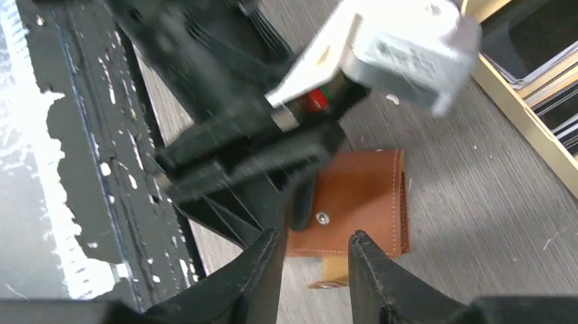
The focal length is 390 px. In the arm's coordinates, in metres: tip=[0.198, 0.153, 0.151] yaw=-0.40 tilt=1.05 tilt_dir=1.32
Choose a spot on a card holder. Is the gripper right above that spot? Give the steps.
Card holder: at (358, 203)
Where the gripper would land: (365, 245)
Gap right in the picture ≈ -0.001 m
Gap up in the picture ≈ 0.027 m
Picture right, in the arm's axes = (cos(yaw), sin(yaw)) = (cos(-0.40), sin(-0.40)) = (0.921, -0.389)
Picture up, in the arm's axes = (-sin(yaw), cos(yaw)) = (0.389, 0.921)
Move = gap right × picture right + gap up × picture up = -0.001 × (0.921, -0.389) + 0.027 × (0.389, 0.921) = (0.010, 0.025) m
New position = tip + move = (0.198, 0.153) + (0.010, 0.025) = (0.208, 0.178) m
Length of the move = √(0.010² + 0.025²) = 0.027 m
Lined up (within 0.02 m)? 0.027 ≥ 0.02, so no
